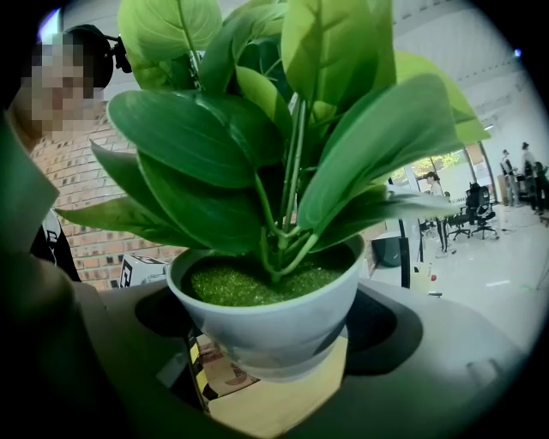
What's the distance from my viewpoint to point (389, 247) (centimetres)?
185 centimetres

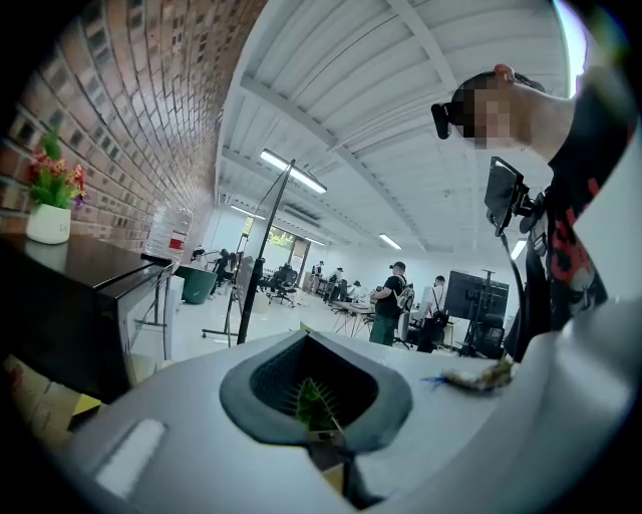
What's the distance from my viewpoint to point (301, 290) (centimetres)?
473 centimetres

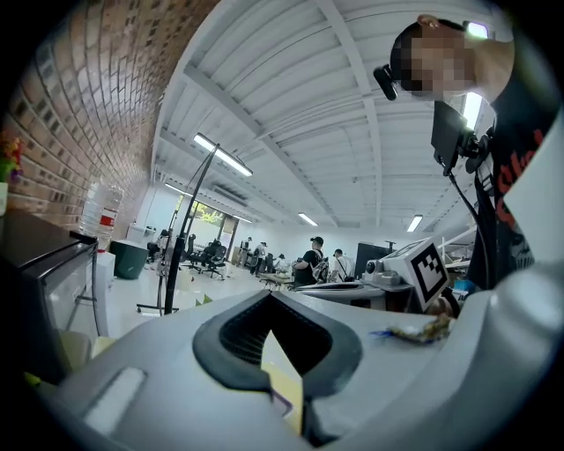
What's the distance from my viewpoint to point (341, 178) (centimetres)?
255 centimetres

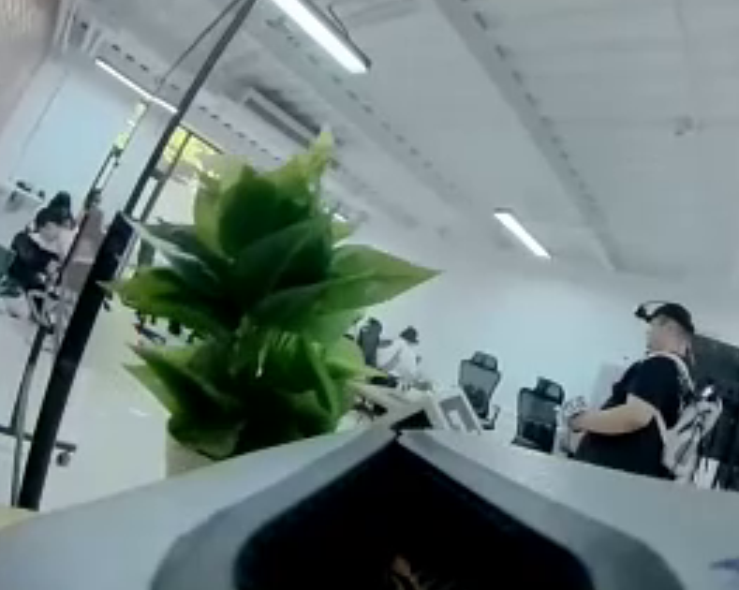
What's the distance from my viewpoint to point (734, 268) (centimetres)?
319 centimetres

